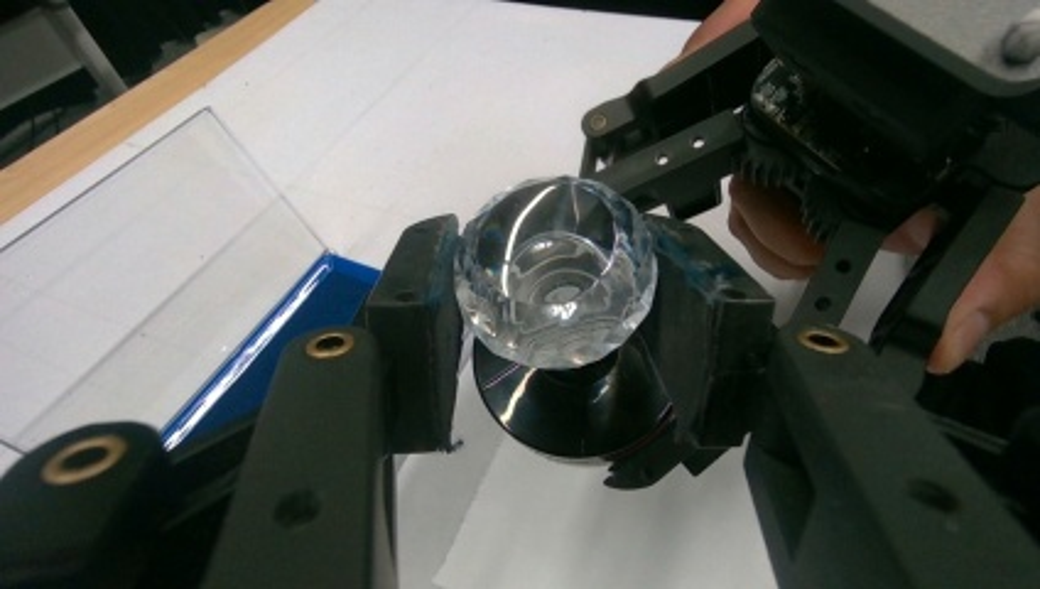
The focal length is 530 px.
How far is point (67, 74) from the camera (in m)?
1.41
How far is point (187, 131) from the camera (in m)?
0.22
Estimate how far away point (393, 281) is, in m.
0.09
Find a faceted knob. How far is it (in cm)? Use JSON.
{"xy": [558, 288], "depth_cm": 9.4}
